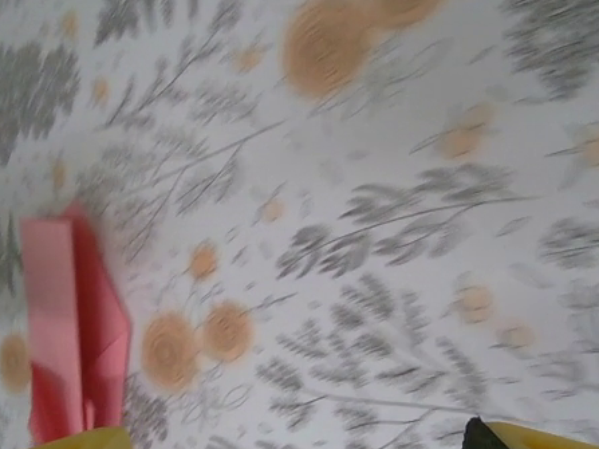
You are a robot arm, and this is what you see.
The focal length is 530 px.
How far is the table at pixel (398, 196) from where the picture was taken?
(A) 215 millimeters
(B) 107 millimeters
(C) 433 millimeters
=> A
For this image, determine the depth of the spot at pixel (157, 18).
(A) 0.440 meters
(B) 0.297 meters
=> B
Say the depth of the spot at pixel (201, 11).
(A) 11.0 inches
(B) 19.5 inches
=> A
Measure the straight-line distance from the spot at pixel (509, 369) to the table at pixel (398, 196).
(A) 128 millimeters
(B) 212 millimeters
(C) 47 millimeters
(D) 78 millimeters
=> D
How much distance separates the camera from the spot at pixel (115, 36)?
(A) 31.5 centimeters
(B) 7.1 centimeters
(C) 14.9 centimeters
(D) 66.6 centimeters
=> A
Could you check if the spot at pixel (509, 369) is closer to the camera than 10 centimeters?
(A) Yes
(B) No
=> B
